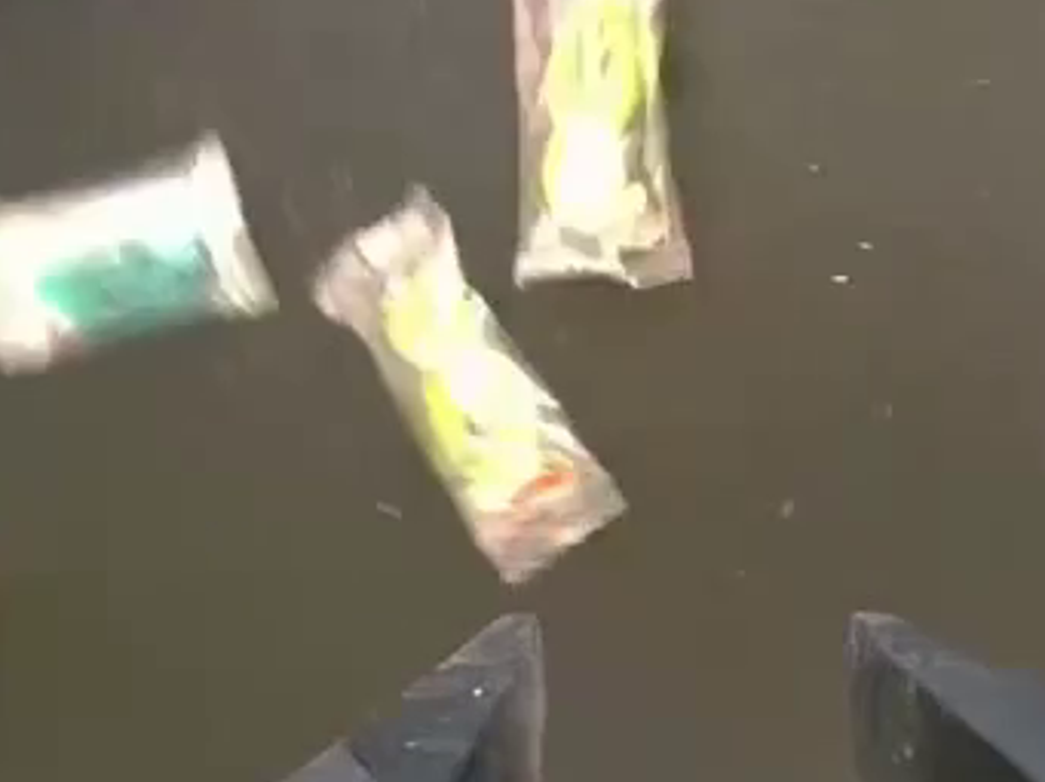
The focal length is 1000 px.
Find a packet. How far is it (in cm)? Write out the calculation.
Position in the image: (531, 489)
Edges: (362, 230), (571, 544)
Span in the image = √((571 − 362)² + (544 − 230)²) = 377 px
Real span ≈ 8.4 cm
Distance = focal length × real span ÷ span in the image = 1000 × 8.4 ÷ 377 = 22.3 cm
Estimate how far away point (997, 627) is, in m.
0.189
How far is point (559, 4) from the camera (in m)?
0.202
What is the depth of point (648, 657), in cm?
21.0
